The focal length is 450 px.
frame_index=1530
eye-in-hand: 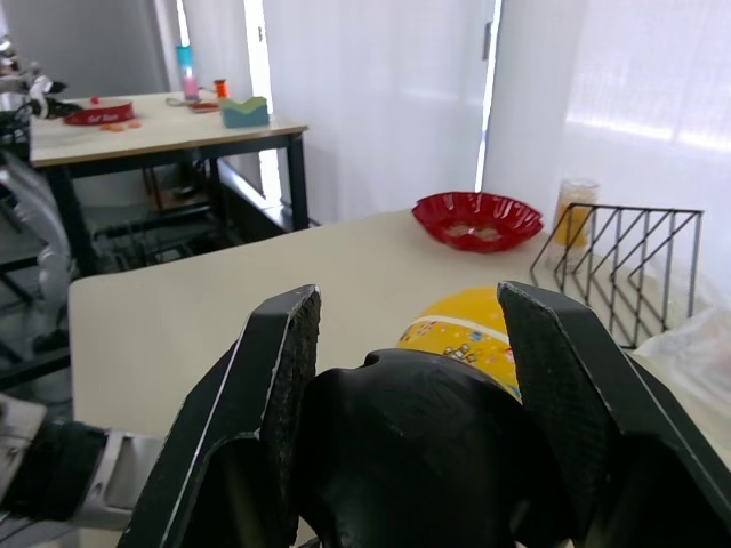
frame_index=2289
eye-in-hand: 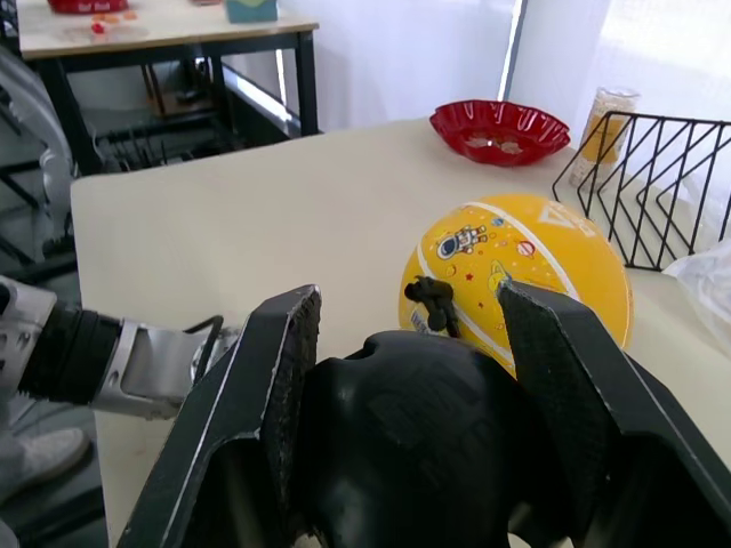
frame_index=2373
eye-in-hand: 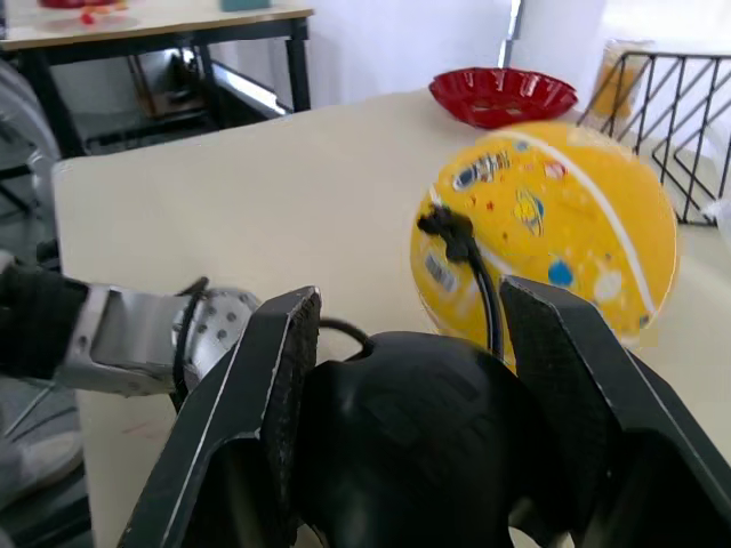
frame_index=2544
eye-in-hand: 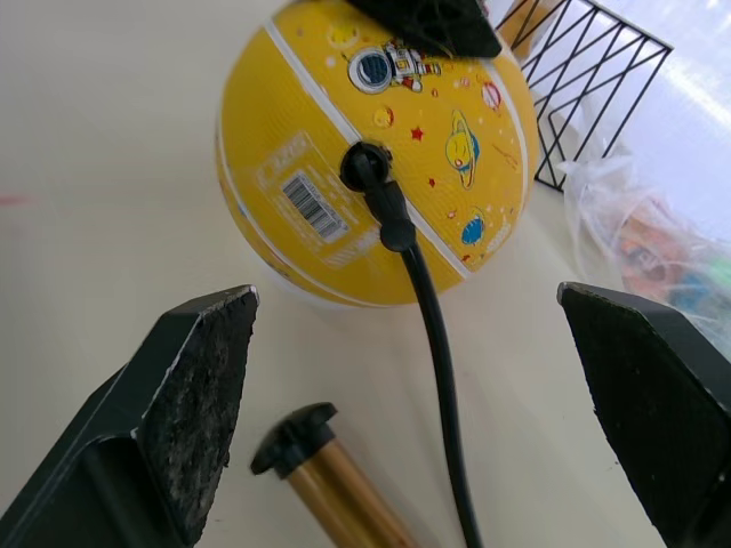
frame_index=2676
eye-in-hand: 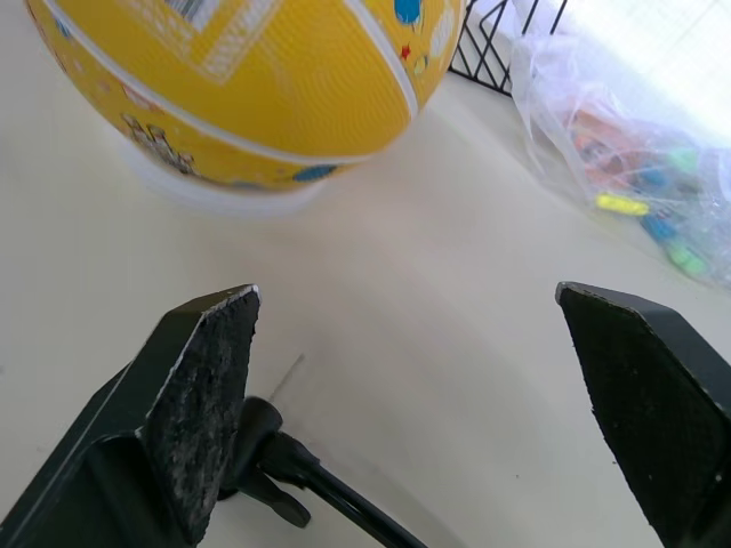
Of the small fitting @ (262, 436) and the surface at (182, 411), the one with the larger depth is the small fitting @ (262, 436).
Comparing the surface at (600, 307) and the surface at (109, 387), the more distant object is the surface at (600, 307).
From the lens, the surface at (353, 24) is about 13.0 centimeters away.
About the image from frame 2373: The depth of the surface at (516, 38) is 96.8 centimeters.
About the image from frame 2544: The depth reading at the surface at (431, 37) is 17.2 centimeters.
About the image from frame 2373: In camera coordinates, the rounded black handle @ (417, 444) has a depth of 6.4 centimeters.
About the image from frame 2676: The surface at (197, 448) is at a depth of 6.9 centimeters.
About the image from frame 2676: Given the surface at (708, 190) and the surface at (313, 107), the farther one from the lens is the surface at (708, 190).
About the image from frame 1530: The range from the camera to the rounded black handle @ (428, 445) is 6.6 centimeters.
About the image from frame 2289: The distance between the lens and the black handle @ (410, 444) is 6.4 centimeters.
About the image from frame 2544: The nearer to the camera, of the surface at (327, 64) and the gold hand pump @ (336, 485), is the surface at (327, 64).
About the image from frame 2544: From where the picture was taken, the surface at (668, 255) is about 46.3 centimeters away.
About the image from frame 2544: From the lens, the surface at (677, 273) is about 45.0 centimeters away.
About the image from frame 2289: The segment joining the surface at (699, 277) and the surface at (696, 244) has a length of 11.9 centimeters.
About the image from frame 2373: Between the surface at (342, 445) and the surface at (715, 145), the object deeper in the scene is the surface at (715, 145).
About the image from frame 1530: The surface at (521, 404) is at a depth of 7.9 centimeters.
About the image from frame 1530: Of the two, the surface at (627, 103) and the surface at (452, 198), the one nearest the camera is the surface at (627, 103).
